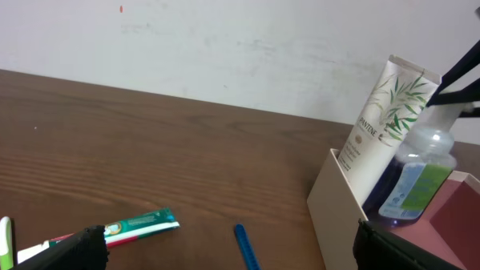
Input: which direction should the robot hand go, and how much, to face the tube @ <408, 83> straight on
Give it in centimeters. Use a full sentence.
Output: Depth aside, aligning with the tube @ <408, 83> needs a move of 16.6cm right and 1.9cm up.
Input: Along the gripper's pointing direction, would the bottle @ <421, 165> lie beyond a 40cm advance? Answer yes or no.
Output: no
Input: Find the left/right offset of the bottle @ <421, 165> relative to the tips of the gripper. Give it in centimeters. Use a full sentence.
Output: Measured sideways from the fingers, the position of the bottle @ <421, 165> is 20.6cm right.
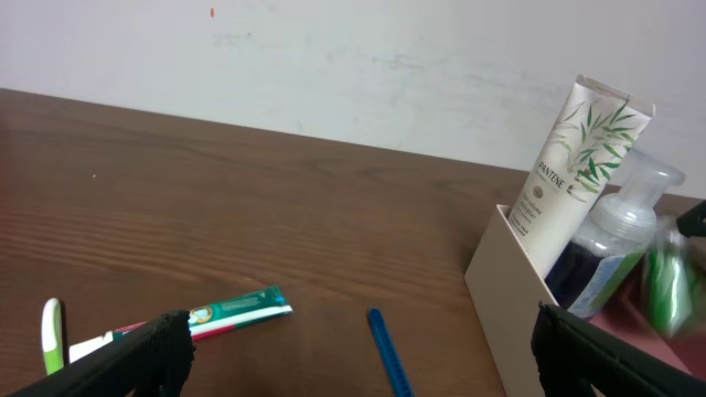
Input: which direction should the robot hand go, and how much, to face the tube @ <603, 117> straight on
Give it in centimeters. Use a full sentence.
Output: Depth aside, aligning with the tube @ <603, 117> needs a move of 16.4cm right and 1.8cm up.
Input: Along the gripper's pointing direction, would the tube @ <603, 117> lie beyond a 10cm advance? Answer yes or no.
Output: yes
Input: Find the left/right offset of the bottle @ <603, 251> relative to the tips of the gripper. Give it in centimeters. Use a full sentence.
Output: Measured sideways from the fingers, the position of the bottle @ <603, 251> is 19.5cm right.
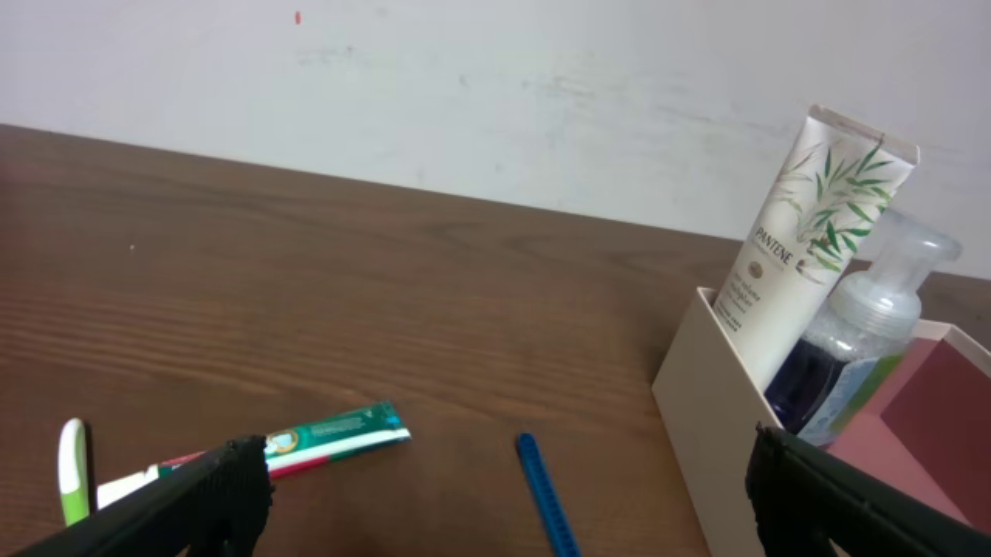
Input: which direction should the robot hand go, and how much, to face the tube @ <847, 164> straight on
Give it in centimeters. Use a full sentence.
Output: Depth aside, aligning with the tube @ <847, 164> needs a move of 16.4cm right and 1.8cm up.
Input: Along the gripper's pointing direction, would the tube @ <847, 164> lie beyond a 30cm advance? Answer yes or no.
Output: no
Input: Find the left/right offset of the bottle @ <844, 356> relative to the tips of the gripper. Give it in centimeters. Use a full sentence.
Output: Measured sideways from the fingers, the position of the bottle @ <844, 356> is 19.4cm right.
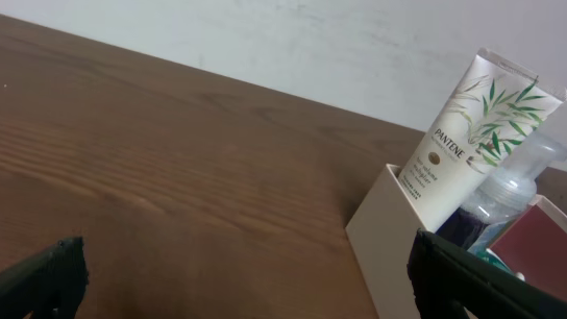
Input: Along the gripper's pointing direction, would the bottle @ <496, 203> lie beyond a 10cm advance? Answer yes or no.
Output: yes
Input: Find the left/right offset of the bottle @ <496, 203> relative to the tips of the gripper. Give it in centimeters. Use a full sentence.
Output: Measured sideways from the fingers, the position of the bottle @ <496, 203> is 21.3cm right.
